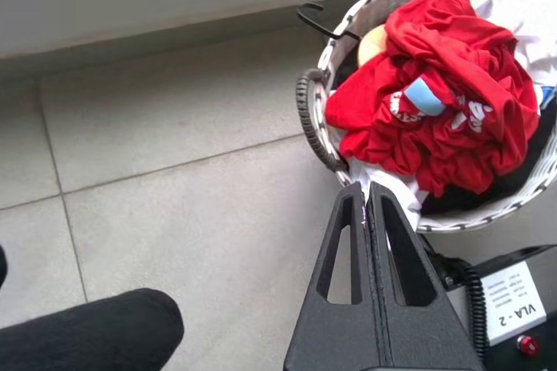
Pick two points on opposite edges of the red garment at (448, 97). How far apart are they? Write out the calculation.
Physical span ≈ 22.8 cm
Edge pixels: (394, 172), (501, 27)
Apparent span = sqrt((501 - 394)^2 + (172 - 27)^2) = 180 px
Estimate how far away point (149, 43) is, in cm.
72.5
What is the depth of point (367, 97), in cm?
43.6
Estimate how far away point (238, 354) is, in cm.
72.3
